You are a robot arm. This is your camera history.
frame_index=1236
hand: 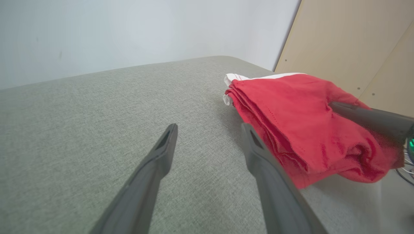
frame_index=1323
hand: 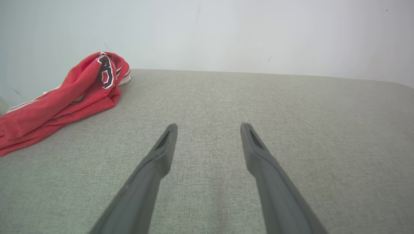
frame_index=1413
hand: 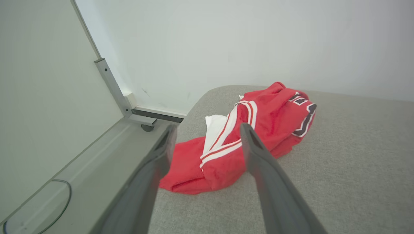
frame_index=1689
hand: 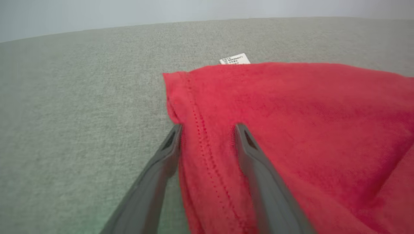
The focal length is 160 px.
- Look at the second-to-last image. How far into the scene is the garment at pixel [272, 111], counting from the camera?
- 215 millimetres
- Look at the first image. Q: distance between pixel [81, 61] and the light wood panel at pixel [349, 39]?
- 1128 millimetres
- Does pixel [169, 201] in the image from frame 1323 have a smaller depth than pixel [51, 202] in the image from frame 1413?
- yes
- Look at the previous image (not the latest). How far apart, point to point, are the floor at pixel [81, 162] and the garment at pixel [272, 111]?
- 835 millimetres
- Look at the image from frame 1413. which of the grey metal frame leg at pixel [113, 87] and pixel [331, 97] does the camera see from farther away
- the grey metal frame leg at pixel [113, 87]
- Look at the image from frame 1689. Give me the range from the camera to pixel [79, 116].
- 109 millimetres
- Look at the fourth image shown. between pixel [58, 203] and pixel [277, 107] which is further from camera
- pixel [277, 107]
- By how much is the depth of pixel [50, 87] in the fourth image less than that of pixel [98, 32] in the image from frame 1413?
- 600 millimetres
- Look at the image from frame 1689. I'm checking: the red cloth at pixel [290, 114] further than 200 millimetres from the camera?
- no
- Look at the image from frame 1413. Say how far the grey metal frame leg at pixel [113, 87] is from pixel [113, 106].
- 91 millimetres
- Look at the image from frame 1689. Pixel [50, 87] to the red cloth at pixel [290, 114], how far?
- 197 millimetres
